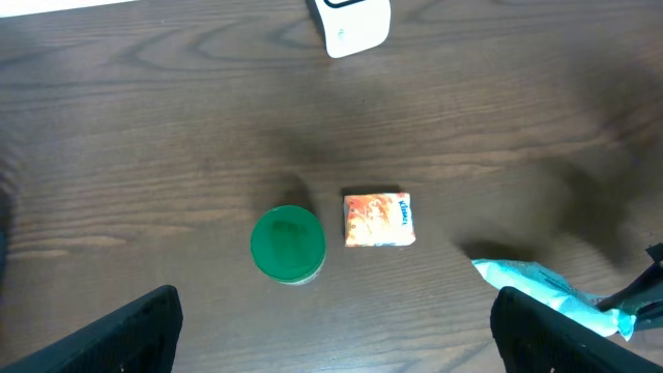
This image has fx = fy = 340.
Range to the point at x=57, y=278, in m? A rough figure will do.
0.35 m
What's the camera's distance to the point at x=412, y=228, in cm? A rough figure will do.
38 cm
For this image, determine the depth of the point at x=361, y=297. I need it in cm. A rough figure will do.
36 cm
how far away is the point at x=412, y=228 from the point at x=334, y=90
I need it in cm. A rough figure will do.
20 cm
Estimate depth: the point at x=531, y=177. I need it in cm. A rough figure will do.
40 cm
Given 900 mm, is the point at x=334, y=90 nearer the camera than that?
Yep
